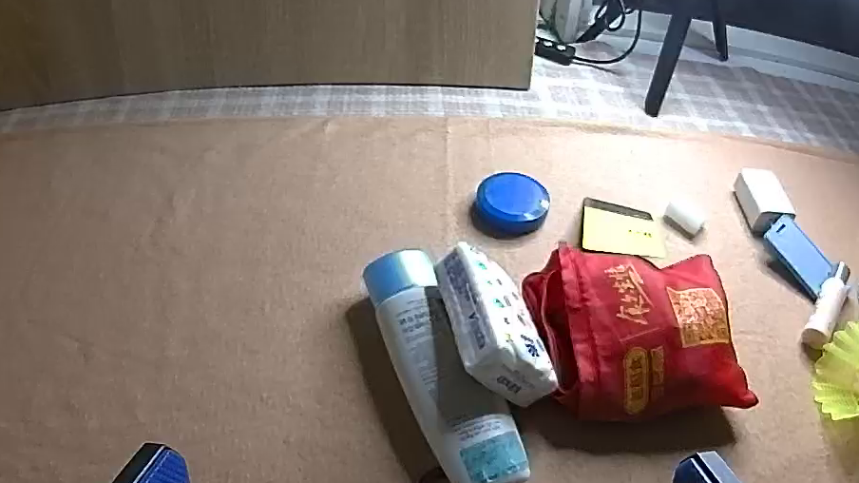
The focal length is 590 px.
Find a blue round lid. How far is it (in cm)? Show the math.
Position in the image: (510, 202)
Edge pixels: (470, 205), (549, 205)
Apparent size = 549 - 470 = 79 px
True size ≈ 5.7 cm
Depth = focal length * true size / apparent size = 590 * 5.7 / 79 = 42.6 cm
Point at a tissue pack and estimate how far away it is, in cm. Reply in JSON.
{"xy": [491, 329], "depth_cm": 28.2}
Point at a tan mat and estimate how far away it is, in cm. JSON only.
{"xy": [144, 296], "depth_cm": 36.5}
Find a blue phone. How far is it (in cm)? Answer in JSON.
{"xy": [800, 258], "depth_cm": 38.9}
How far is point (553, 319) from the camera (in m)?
0.334
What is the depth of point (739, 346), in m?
0.353
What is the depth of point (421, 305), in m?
0.327
